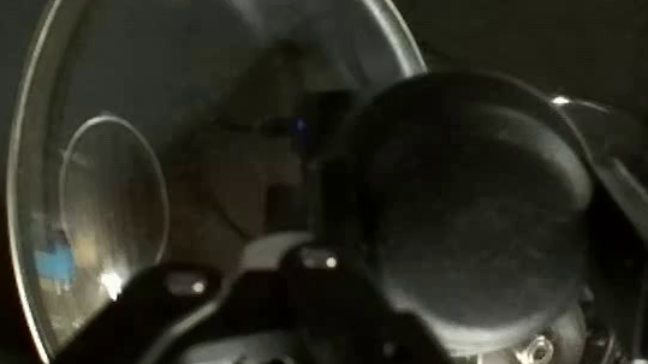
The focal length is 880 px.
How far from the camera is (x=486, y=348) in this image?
0.156 meters

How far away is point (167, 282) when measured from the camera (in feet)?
0.391

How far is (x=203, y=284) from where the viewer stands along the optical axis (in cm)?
12.1

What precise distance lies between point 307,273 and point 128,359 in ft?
0.099

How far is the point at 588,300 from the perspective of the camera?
0.554 feet

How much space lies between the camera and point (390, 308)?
11.1 centimetres

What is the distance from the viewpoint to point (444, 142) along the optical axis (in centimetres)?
15.7

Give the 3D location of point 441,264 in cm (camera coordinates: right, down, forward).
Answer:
(2.0, 1.4, 15.5)

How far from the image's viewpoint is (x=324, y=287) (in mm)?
122

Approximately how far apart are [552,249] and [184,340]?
0.240ft

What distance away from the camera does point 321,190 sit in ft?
0.504

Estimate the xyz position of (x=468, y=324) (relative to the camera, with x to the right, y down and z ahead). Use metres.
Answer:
(0.025, 0.025, 0.154)

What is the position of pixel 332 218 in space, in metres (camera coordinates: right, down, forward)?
(0.001, 0.006, 0.146)

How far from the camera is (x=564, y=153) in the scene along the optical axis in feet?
0.514
